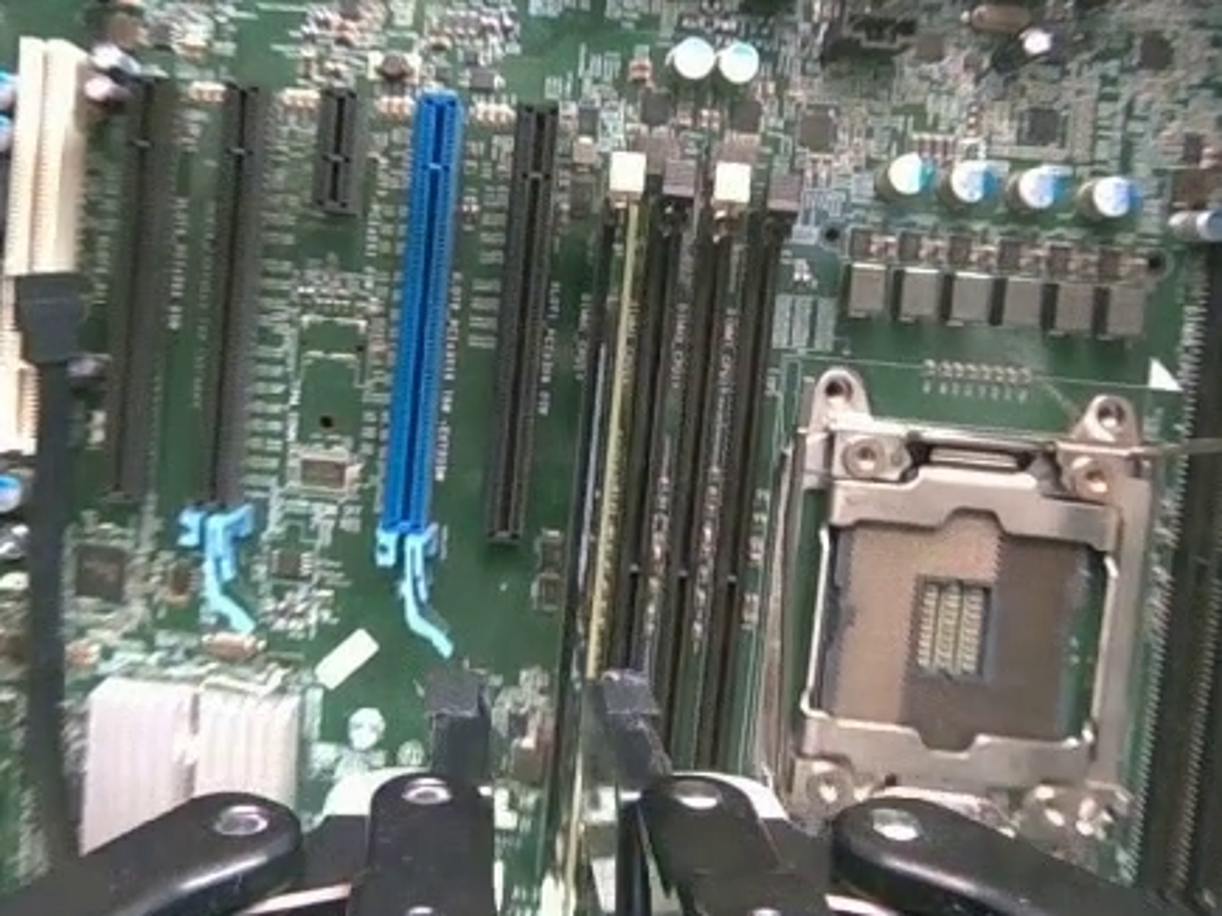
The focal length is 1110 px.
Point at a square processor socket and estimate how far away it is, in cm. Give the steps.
Position in the image: (964, 670)
Edges: (812, 596), (1139, 630)
Size in pixels = √((1139 − 812)² + (630 − 596)²) = 329 px
Actual size ≈ 6.8 cm
Depth = focal length × actual size ÷ size in pixels = 1110 × 6.8 ÷ 329 = 22.9 cm
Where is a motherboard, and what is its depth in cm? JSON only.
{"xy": [596, 290], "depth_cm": 23.4}
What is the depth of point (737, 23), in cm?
23.1
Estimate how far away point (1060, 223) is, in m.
0.228
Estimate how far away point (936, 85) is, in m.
0.229
